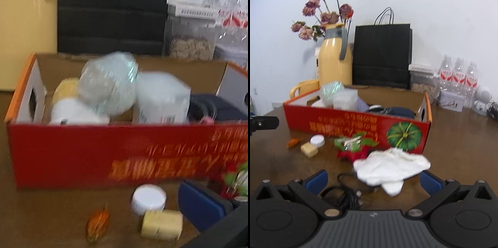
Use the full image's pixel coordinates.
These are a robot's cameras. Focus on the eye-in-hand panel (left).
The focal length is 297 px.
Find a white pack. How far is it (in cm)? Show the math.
Pixel: (161, 97)
Edges: (136, 97), (189, 100)
Span in pixels = sqrt((189 - 136)**2 + (100 - 97)**2) = 53 px
True span ~ 5.4 cm
Distance = focal length * true span / span in pixels = 297 * 5.4 / 53 = 30.3 cm
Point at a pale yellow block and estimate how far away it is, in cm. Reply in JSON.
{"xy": [161, 224], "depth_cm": 21.6}
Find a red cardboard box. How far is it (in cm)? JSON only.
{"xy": [160, 157], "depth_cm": 25.9}
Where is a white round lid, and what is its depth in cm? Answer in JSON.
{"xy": [149, 197], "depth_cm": 25.0}
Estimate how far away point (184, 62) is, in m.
0.462
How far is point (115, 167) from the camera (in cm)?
26.1
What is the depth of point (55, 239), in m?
0.217
